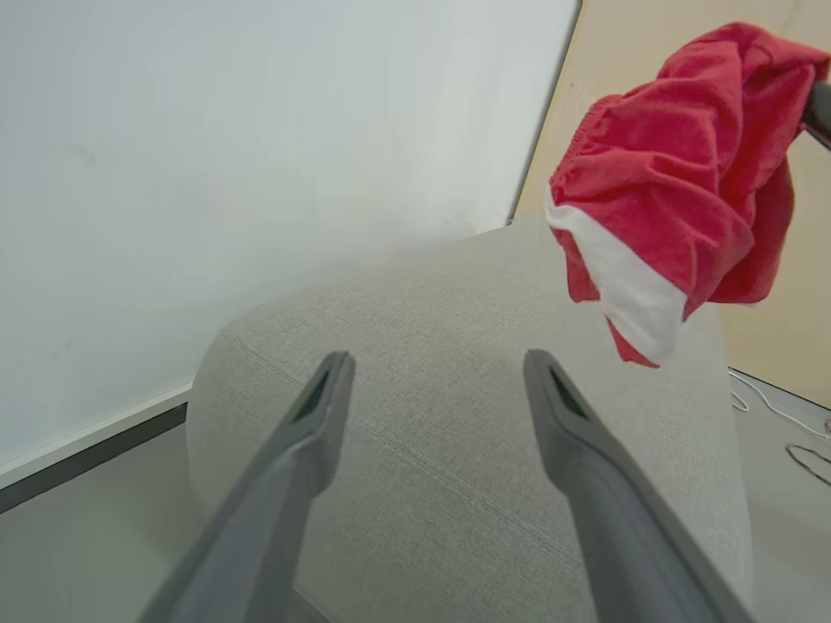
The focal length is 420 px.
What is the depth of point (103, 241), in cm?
50.0
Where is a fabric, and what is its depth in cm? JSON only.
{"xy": [672, 187], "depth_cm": 20.3}
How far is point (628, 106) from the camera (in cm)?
22.0
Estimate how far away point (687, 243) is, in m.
0.206
